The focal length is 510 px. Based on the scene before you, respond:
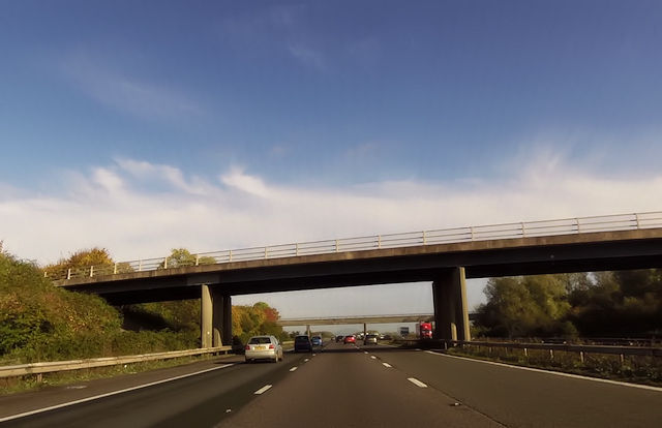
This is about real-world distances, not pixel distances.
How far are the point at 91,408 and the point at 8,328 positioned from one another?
20.1m

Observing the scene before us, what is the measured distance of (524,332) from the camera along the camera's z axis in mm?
68188

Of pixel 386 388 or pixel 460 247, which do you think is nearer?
pixel 386 388

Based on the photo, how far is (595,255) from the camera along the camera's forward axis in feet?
120

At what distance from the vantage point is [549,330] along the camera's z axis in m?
65.9

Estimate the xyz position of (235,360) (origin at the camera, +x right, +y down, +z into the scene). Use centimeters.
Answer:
(-620, 949, 3291)

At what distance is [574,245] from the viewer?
120ft

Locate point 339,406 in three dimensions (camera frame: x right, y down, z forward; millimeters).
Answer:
(176, 3862, 10164)

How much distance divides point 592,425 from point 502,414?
1487 millimetres

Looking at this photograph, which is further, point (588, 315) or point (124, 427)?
point (588, 315)

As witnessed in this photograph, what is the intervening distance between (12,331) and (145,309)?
3855 centimetres

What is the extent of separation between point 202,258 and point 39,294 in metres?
42.5

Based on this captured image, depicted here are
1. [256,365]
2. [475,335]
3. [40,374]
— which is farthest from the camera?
[475,335]

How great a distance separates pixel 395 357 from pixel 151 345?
50.0 feet

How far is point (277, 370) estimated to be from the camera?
21.5 meters

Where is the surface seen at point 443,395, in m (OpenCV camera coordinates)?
(2.52, 4.07, 11.39)

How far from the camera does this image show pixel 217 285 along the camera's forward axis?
4656 cm

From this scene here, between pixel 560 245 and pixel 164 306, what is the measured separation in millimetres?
50651

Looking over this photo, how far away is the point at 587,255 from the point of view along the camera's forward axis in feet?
121

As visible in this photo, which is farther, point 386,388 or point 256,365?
point 256,365

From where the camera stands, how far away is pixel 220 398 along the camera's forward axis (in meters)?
11.8

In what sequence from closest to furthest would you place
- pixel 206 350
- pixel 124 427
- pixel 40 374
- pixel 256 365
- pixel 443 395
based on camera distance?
pixel 124 427
pixel 443 395
pixel 40 374
pixel 256 365
pixel 206 350

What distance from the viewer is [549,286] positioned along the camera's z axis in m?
70.1
